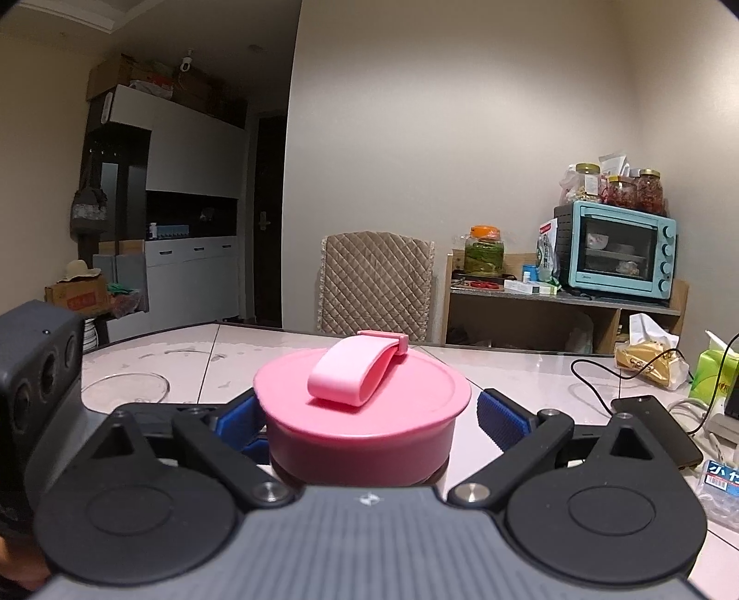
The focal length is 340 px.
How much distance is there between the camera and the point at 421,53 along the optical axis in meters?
1.20

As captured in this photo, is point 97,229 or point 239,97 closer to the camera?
point 97,229

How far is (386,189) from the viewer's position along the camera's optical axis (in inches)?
54.28

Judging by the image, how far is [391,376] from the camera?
0.14 meters

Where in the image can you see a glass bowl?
(125,386)

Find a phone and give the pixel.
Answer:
(656, 429)

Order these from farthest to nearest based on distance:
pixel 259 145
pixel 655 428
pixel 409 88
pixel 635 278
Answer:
pixel 259 145 > pixel 409 88 > pixel 635 278 > pixel 655 428

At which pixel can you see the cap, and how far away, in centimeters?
(363, 416), 11.2 centimeters

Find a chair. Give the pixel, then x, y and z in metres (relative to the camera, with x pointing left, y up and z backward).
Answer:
(377, 286), at (-0.026, 0.096, -1.304)

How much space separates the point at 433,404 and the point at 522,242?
1.34m

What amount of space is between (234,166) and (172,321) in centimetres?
153.9

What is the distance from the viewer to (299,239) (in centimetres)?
151.7

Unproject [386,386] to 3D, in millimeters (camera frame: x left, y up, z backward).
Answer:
(-6, -29, -134)

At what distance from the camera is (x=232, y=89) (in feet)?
8.20

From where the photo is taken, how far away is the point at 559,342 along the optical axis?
4.038 ft

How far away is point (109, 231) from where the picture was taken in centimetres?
189.4

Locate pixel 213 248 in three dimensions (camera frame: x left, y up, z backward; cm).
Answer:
(136.0, 55.6, -274.1)

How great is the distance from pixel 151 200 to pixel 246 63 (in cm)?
131.3

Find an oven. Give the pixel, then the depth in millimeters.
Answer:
[619,249], 960 millimeters

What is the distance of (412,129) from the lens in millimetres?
1296

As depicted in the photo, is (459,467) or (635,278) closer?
(459,467)

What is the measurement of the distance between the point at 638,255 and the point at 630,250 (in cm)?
3.8
